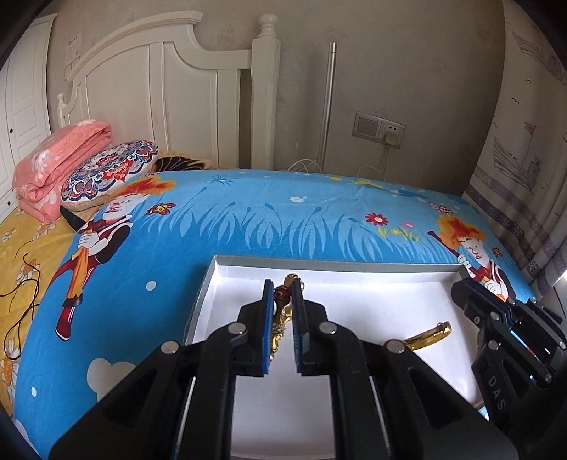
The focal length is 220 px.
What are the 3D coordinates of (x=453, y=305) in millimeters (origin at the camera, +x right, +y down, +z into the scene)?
(206, 87, 194)

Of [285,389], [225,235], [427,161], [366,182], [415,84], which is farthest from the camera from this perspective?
[427,161]

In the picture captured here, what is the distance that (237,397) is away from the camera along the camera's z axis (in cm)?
12.8

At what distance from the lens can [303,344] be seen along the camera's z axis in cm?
7.1

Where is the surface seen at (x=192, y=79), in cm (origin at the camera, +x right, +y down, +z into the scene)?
(-31.7, -54.5, 58.4)

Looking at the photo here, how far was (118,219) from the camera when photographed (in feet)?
0.886

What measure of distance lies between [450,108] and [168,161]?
1.018 metres

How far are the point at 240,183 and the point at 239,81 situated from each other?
0.478 m

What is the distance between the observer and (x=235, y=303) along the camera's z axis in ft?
0.621

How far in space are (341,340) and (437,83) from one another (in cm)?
82.6

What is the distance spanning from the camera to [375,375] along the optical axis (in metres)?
0.063

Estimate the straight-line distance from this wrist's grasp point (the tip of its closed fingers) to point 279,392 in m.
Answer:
0.087

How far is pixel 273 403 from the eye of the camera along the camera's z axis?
0.418 feet

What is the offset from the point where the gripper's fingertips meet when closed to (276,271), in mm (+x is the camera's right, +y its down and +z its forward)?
(-5, 2, 76)

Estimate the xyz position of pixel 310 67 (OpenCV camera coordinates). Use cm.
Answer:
(8.8, -52.9, 54.9)

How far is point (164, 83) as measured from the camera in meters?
0.600

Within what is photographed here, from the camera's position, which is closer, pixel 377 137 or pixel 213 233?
pixel 213 233

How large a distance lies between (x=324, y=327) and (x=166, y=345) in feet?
0.193

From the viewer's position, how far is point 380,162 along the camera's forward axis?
0.696 metres

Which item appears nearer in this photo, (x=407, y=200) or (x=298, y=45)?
(x=407, y=200)

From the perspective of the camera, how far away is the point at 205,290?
0.176 meters

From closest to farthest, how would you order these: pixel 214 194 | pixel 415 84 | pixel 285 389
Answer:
1. pixel 285 389
2. pixel 214 194
3. pixel 415 84

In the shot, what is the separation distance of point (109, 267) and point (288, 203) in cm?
27.2

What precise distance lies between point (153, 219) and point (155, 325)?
6.65 inches

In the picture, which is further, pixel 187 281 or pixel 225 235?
pixel 225 235

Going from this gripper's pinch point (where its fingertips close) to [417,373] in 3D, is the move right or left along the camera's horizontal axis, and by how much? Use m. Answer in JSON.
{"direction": "right", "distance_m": 0.044}

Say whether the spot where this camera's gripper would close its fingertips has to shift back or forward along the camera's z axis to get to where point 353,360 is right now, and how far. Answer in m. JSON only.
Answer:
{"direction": "back", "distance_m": 0.072}
